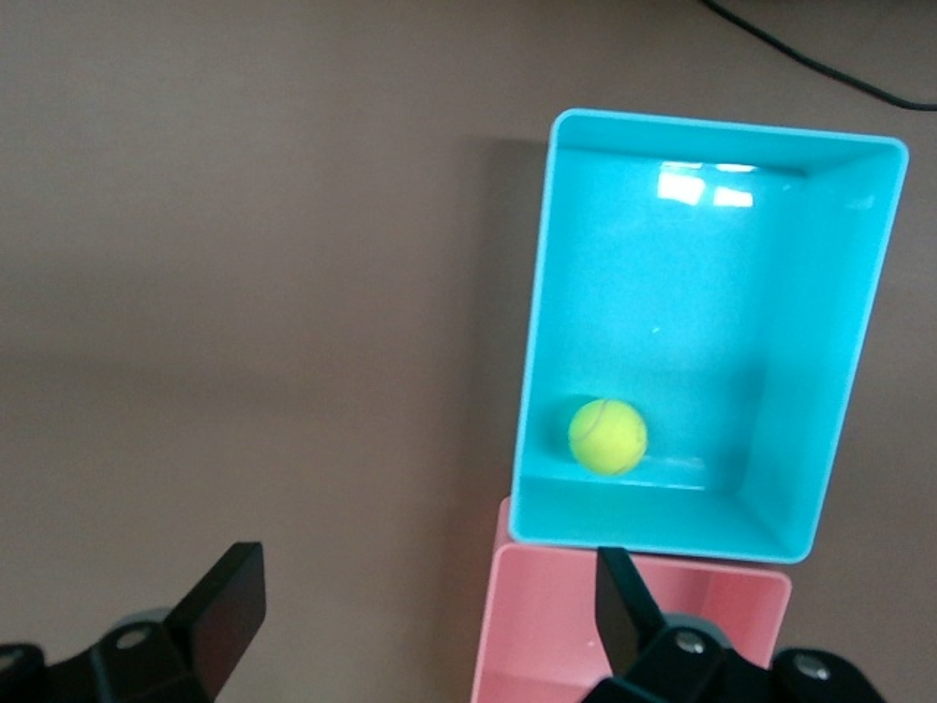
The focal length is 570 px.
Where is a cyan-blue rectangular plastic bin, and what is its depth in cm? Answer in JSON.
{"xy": [710, 255], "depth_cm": 49.5}
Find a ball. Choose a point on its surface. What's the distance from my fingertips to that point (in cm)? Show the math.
Where the fingertips would meet: at (434, 560), depth ≈ 16.4 cm
Ball: at (606, 428), depth ≈ 47.3 cm
Forward = object depth - fingertip depth = 47.3 - 16.4 = 30.9 cm
Right of the fingertips ≈ 12.3 cm
Down from the fingertips ≈ 0.3 cm
Distance = √(forward² + right² + down²) = √(30.9² + 12.3² + 0.3²) = 33.3 cm
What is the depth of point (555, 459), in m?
0.540
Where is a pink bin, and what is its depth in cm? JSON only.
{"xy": [542, 655], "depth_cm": 58.0}
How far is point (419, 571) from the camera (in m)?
0.560
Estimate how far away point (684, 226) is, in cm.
49.0
